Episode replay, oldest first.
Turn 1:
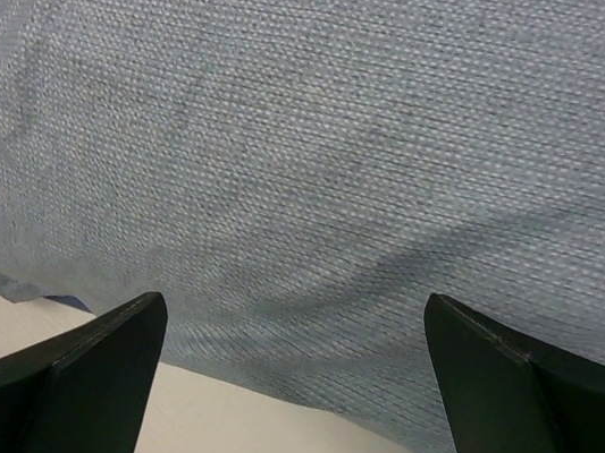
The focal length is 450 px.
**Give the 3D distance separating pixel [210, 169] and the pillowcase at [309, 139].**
Close to 4.2 cm.

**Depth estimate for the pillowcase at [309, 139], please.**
Somewhere near 16.4 cm.

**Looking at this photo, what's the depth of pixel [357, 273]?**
Approximately 16.6 cm.

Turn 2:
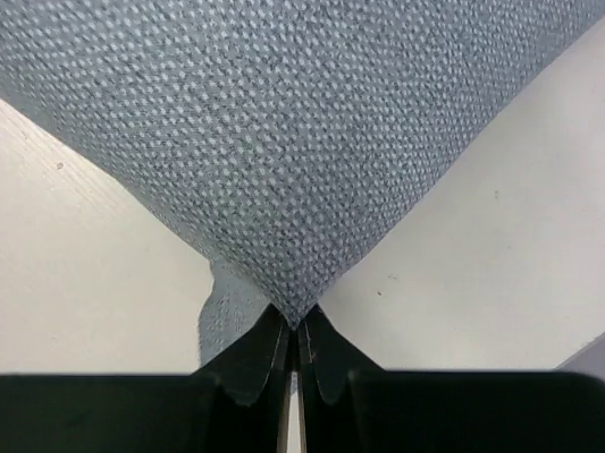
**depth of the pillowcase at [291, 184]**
Depth: 13.7 cm.

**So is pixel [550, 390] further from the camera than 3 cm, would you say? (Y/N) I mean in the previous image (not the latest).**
Y

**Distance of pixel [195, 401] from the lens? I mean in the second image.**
Looks like 2.9 cm.

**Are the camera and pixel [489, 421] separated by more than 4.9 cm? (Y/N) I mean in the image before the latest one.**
Y

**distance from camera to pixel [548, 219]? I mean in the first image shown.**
The camera is 14.4 cm from pixel [548, 219].

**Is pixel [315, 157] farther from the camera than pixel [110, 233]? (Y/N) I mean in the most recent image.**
N

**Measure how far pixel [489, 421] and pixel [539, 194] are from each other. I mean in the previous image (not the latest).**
I'd say 8.0 cm.

